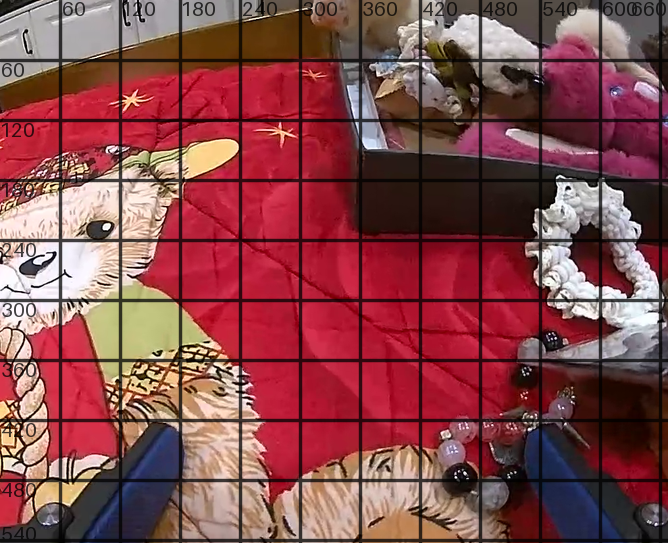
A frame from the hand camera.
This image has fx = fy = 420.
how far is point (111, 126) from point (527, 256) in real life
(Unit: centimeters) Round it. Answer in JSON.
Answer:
{"estimate_cm": 25}
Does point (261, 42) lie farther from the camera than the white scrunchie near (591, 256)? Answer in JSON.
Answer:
{"estimate": true}
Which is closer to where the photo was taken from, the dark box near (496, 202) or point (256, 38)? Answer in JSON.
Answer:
{"estimate": "dark box near (496, 202)"}
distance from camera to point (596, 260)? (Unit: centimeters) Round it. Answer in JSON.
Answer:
{"estimate_cm": 16}
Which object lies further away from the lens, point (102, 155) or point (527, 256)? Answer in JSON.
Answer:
{"estimate": "point (102, 155)"}
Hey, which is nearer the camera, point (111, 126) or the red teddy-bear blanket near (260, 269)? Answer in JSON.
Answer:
{"estimate": "red teddy-bear blanket near (260, 269)"}
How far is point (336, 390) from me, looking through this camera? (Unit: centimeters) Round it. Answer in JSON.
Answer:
{"estimate_cm": 12}
